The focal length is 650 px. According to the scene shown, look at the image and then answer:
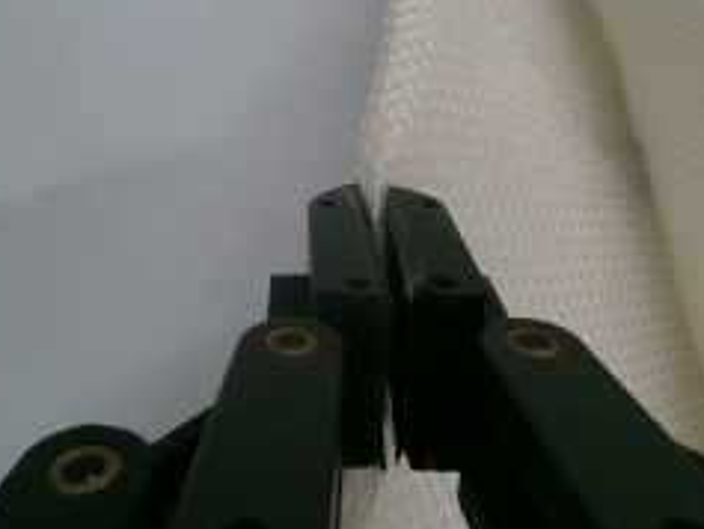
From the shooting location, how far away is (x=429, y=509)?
128mm

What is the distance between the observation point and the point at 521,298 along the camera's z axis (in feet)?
0.56

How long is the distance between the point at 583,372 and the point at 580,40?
0.560 feet

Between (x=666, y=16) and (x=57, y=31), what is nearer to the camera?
(x=57, y=31)

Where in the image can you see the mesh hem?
(375, 194)

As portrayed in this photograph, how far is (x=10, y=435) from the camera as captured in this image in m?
0.12

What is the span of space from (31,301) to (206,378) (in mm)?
40

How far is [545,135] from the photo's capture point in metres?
0.19

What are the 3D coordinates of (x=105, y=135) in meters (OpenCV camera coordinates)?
(-0.058, -0.030, 0.145)

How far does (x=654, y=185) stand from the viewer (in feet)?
0.69

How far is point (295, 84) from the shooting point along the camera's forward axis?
0.17m

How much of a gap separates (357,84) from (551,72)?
6.4 cm

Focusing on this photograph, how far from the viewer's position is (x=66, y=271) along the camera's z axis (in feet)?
0.43

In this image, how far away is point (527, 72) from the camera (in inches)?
7.64

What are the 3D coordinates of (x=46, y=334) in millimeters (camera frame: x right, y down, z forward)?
(-62, 14, 128)

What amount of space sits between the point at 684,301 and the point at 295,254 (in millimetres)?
123

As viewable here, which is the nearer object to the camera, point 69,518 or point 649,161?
point 69,518

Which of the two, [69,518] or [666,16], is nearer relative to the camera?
[69,518]
